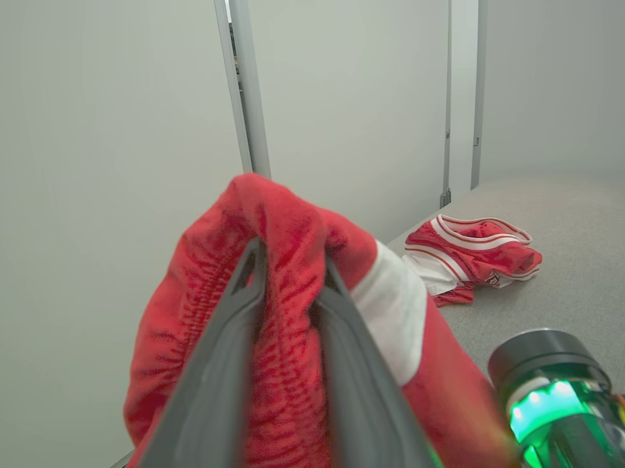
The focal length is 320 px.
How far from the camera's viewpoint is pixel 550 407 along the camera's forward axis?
0.115 m

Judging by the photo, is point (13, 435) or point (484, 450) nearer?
point (484, 450)

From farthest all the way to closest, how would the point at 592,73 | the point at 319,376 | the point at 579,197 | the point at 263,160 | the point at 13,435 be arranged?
the point at 592,73, the point at 579,197, the point at 263,160, the point at 13,435, the point at 319,376

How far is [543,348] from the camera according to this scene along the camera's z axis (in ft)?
0.434

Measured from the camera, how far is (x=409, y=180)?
1.279 metres

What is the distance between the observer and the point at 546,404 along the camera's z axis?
11.7 cm

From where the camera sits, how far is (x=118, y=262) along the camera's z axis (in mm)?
541

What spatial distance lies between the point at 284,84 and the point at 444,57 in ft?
2.926

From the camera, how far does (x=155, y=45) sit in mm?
517

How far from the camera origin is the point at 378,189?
1.126 m

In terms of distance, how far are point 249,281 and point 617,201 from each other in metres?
1.045

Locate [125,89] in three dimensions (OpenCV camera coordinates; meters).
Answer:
(-0.308, -0.240, 0.498)

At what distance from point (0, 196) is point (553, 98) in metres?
1.450

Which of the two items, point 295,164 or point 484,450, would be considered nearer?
point 484,450

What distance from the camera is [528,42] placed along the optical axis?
1.042 metres

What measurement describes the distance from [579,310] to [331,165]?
2.104 feet

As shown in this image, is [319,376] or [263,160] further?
[263,160]

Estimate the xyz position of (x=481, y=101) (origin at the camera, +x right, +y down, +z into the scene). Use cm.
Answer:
(65.0, -51.3, 123.0)

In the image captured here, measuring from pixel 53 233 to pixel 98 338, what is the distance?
203mm

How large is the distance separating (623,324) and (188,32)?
2.623 feet

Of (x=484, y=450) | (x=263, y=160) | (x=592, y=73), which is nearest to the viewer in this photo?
(x=484, y=450)

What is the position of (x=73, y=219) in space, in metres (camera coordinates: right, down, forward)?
(-0.378, -0.023, 0.479)

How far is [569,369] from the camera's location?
0.123 metres
